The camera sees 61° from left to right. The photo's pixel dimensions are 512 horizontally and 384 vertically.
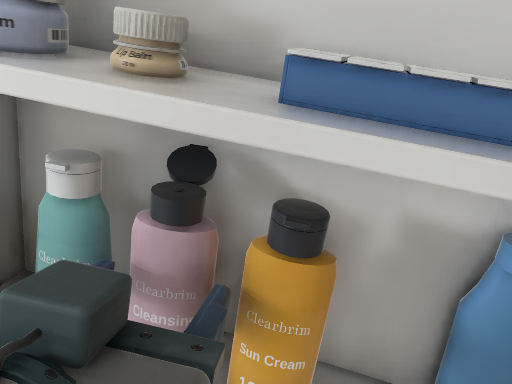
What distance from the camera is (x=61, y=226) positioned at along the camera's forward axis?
279 mm

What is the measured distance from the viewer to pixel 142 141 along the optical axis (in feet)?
1.104

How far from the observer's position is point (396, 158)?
16.0 centimetres

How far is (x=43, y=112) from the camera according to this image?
354 millimetres

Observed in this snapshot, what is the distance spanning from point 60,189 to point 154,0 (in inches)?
5.70

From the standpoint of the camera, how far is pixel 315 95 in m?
0.196

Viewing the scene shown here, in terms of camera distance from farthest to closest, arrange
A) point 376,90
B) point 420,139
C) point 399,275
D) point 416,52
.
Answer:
point 399,275, point 416,52, point 376,90, point 420,139

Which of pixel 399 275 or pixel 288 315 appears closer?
pixel 288 315

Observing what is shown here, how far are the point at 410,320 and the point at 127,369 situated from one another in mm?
239

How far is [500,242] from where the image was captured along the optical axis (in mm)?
285

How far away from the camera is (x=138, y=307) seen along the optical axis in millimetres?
281

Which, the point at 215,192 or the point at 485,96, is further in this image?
the point at 215,192

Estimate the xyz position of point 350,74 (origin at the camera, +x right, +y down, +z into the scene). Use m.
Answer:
(0.041, -0.052, 0.189)

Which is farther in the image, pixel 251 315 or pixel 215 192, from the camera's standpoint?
pixel 215 192

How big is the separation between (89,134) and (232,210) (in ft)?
0.432

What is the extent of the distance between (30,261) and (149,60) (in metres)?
0.283

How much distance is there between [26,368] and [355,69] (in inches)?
6.46

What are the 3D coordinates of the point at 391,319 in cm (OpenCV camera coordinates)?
(10.2, 9.6, 32.4)

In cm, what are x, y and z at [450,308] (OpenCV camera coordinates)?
(13.9, 8.3, 30.9)

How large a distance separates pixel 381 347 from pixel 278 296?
13.2cm

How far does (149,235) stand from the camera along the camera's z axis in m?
0.261

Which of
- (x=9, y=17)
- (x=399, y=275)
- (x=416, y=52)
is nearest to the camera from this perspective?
(x=9, y=17)

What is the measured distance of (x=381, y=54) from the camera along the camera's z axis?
0.271m
